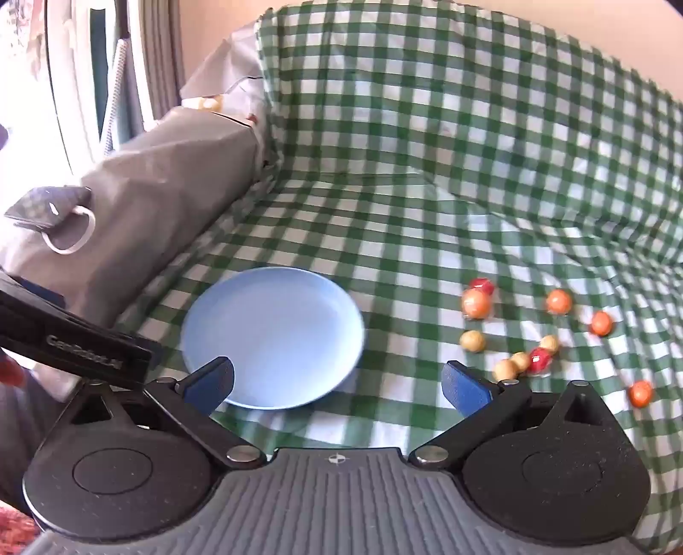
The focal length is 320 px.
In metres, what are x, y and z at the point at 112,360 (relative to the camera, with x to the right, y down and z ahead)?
(-0.106, 0.034, 0.118)

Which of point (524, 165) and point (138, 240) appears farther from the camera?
point (524, 165)

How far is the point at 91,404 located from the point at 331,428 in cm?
24.4

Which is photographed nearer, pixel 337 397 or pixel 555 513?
pixel 555 513

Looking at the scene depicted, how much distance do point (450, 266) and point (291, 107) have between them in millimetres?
463

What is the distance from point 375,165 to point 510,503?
0.639 metres

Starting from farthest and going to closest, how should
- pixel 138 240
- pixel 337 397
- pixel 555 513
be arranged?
1. pixel 138 240
2. pixel 337 397
3. pixel 555 513

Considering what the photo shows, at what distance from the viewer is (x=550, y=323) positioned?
1.252ft

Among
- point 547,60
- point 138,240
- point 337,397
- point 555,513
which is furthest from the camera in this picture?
point 547,60

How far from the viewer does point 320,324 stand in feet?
1.188

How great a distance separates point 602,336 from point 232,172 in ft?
2.134

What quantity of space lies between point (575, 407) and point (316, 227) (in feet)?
1.556

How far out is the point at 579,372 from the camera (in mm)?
320

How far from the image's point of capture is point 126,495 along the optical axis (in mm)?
37

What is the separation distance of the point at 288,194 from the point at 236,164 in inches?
5.04

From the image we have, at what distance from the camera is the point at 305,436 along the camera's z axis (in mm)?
273

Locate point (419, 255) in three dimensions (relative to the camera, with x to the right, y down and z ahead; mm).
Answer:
(120, -48, 474)

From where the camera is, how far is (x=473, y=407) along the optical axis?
97 millimetres

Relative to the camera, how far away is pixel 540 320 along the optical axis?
1.266 feet

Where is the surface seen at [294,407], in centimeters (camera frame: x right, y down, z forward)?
(-4.0, 10.7, 26.9)

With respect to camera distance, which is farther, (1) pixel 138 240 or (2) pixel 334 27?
(2) pixel 334 27

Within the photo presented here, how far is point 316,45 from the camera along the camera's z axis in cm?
52.9

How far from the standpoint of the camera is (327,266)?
45.3 centimetres
